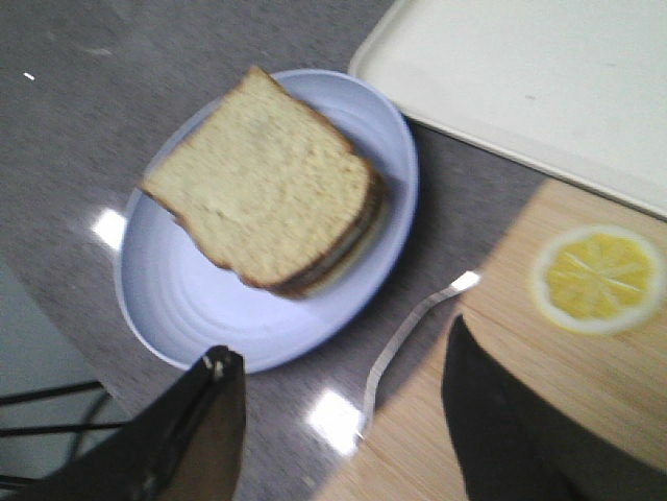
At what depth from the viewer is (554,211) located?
27.3cm

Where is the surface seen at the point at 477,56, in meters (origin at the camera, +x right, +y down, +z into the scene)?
(0.100, -0.122, 0.349)

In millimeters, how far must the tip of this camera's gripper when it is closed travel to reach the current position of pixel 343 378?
195

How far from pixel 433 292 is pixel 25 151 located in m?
0.47

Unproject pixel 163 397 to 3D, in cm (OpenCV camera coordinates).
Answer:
(-2.9, 2.7, 8.9)

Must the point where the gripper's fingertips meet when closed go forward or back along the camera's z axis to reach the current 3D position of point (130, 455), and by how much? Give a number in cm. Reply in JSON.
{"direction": "back", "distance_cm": 4.4}

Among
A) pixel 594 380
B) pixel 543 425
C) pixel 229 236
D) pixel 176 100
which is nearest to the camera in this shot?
pixel 543 425

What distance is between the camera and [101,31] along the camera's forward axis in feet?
1.92

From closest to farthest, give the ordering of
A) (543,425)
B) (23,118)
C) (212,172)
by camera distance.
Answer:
(543,425), (212,172), (23,118)

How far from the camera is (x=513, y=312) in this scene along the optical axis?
0.26 meters

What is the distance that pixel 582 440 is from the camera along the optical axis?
7.3 centimetres

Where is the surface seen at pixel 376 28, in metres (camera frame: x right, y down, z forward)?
(0.036, -0.163, 0.402)

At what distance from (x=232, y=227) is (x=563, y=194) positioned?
0.612ft

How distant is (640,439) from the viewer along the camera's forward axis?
0.22m

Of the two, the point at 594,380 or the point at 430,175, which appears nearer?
the point at 594,380

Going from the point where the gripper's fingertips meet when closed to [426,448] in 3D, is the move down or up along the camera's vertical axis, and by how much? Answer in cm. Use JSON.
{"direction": "down", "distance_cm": 7.2}

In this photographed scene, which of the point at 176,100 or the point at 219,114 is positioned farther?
the point at 176,100

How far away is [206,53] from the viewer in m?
0.48

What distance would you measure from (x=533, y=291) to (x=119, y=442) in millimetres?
227

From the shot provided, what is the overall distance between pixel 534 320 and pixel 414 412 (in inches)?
3.00

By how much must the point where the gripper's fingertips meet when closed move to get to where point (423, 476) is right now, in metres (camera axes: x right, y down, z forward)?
(0.043, 0.084, 0.136)

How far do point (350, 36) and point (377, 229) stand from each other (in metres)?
0.18

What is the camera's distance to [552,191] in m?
0.28

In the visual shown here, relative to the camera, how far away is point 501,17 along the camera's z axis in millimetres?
353

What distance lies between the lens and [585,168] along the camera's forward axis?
28.7 centimetres

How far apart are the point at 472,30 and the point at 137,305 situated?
30.2 centimetres

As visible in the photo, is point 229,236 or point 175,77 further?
point 175,77
